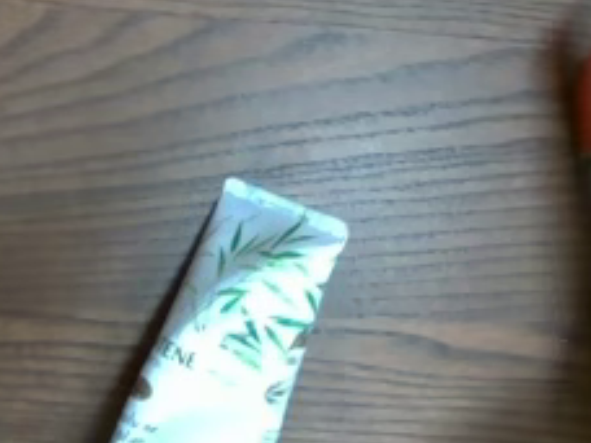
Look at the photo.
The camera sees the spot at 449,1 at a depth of 35.8 cm.
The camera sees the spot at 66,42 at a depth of 33.5 cm.
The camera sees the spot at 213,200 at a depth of 34.1 cm.
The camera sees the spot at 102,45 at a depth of 33.7 cm.
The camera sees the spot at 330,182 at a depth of 34.8 cm.
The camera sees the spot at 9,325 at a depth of 32.7 cm.
